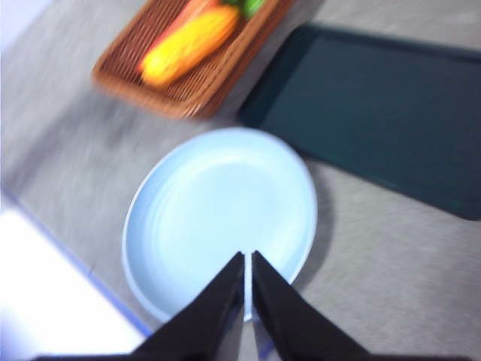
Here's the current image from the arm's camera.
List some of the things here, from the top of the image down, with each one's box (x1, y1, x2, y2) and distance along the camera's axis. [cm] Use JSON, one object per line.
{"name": "brown wicker basket", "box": [92, 0, 293, 117], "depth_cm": 35.5}
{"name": "yellow toy corn", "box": [142, 5, 240, 86], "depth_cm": 43.6}
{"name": "black tray", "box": [240, 26, 481, 220], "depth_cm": 33.4}
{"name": "light blue plate", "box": [123, 128, 317, 322], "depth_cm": 36.9}

